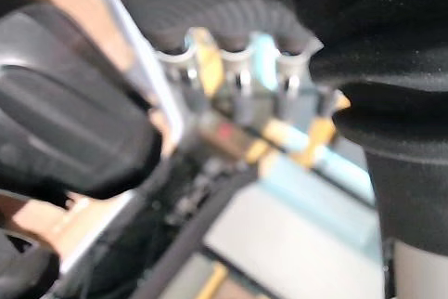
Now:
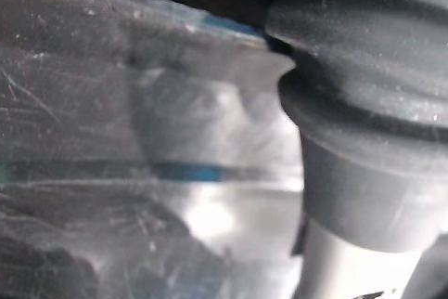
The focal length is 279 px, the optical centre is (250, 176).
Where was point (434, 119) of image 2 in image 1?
moved
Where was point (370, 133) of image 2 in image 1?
moved
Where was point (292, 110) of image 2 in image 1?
on the gripper
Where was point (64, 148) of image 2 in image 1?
out of view
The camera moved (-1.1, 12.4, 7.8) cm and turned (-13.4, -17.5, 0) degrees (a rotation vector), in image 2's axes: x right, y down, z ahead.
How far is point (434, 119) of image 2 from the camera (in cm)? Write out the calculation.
Same point in image 1: it moved, so can't triangulate
Depth by eye: about 6.5 cm
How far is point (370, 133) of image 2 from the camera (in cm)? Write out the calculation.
Same point in image 1: it moved, so can't triangulate
Depth by eye: about 6.4 cm
